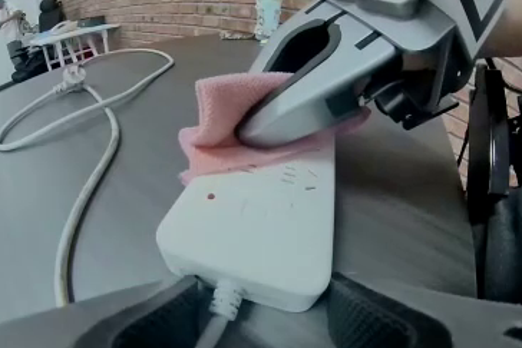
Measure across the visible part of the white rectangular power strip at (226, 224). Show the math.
Physical span ~ 8.6 cm
Opposite edges: (163, 222), (333, 228)
Span in pixels = sqrt((333 - 163)**2 + (228 - 222)**2) = 170 px
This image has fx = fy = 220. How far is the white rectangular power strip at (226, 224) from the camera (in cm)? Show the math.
Depth = focal length * physical span / span in pixels = 220 * 8.6 / 170 = 11.1 cm
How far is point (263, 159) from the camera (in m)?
0.141
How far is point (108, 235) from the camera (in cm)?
11.9
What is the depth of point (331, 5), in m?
0.122
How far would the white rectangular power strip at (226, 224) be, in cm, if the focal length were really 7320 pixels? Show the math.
Depth = focal length * physical span / span in pixels = 7320 * 8.6 / 170 = 370.3 cm
